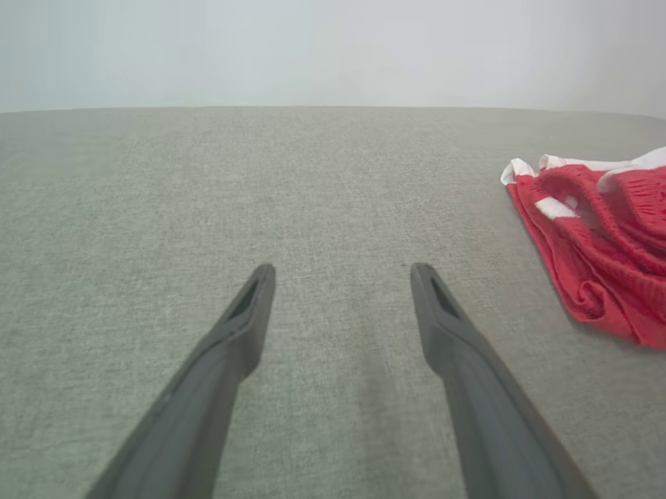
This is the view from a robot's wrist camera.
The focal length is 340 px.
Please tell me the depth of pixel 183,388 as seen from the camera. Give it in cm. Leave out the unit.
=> 6.8
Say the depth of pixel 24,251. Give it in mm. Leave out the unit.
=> 176
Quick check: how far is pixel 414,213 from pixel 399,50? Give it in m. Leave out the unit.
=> 0.445
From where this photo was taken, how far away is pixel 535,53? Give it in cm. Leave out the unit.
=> 57.9
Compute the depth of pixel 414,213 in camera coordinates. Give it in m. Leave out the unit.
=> 0.222
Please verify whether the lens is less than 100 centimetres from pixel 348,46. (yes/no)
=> yes
